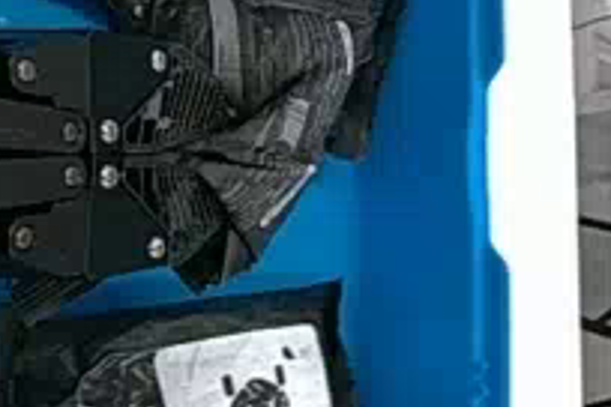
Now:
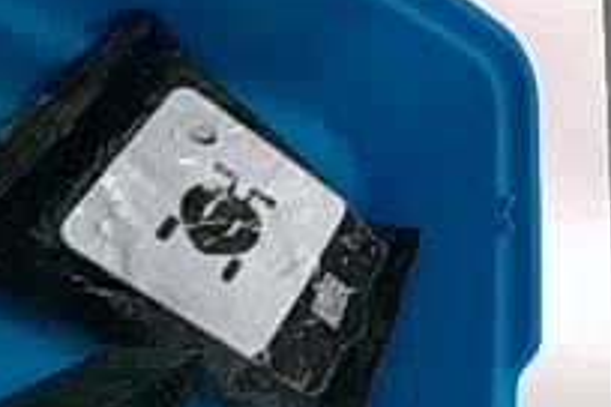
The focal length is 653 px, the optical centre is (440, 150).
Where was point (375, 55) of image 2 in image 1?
out of view
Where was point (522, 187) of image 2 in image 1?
out of view
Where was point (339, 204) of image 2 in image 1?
out of view
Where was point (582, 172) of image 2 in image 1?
out of view
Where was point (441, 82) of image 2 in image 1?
out of view
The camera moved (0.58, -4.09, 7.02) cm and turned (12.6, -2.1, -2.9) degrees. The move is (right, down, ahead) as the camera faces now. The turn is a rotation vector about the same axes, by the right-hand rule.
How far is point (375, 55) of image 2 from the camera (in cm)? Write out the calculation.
In image 1: out of view, so can't triangulate
Depth by eye ≈ 23.7 cm
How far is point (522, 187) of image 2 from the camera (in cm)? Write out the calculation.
In image 1: out of view, so can't triangulate
Depth by eye ≈ 23.9 cm
